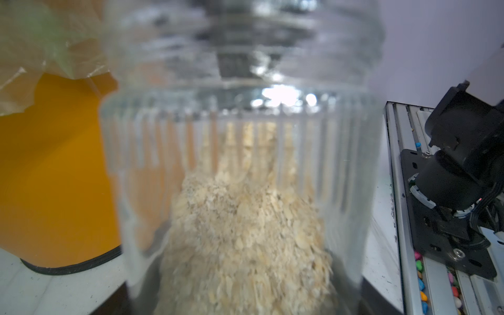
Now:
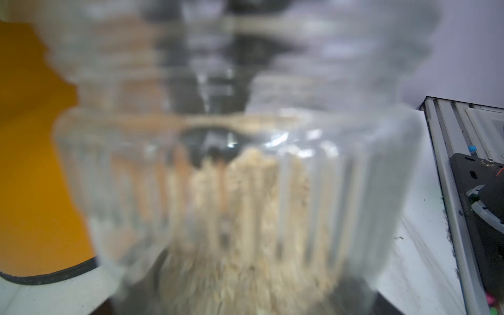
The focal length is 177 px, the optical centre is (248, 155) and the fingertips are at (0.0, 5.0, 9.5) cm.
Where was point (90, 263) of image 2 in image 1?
[112, 253]
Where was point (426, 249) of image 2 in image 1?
[375, 223]
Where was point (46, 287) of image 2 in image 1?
[75, 275]
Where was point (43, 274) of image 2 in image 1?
[73, 265]
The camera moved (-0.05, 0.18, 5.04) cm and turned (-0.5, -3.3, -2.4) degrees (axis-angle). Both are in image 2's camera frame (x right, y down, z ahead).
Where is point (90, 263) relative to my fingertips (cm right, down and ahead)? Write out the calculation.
Same point in image 1: (112, 253)
Lens distortion: small
With the camera's turn undone = (112, 253) rotated by (0.5, 3.3, 2.4) degrees = (124, 242)
Disparity in x = 124 − 90 = 34 px
Pixels from centre = 124 − 248 = -124 px
Depth = (focal length × move right − pixels from centre × move ahead) ÷ disparity = (177 × (-0.05) − (-124) × 5.04) ÷ 34 = (-8.85 − (-624.96)) ÷ 34 = 616.11 ÷ 34 = 18.1 cm
Right of the camera ≈ -16.1 cm
Down from the camera ≈ 10.4 cm
Offset = (right, down, depth) − fingertips = (-16.1, 10.4, 18.1) − (0.0, 5.0, 9.5) = (-16.1, 5.4, 8.6) cm
Would the fingertips close on that exact spot? no
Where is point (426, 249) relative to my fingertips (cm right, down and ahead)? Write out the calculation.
Same point in image 1: (375, 223)
Lens distortion: small
With the camera's turn undone = (375, 223) rotated by (0.5, 3.3, 2.4) degrees = (388, 230)
Disparity in x = 388 − 426 = -38 px
Pixels from centre = 388 − 248 = 140 px
Depth = (focal length × move right − pixels from centre × move ahead) ÷ disparity = (177 × (-0.05) − 140 × 5.04) ÷ (-38) = (-8.85 − 705.6) ÷ (-38) = -714.45 ÷ (-38) = 18.8 cm
Right of the camera ≈ 19.0 cm
Down from the camera ≈ 9.4 cm
Offset = (right, down, depth) − fingertips = (19.0, 9.4, 18.8) − (0.0, 5.0, 9.5) = (19.0, 4.4, 9.3) cm
Would the fingertips close on that exact spot? no
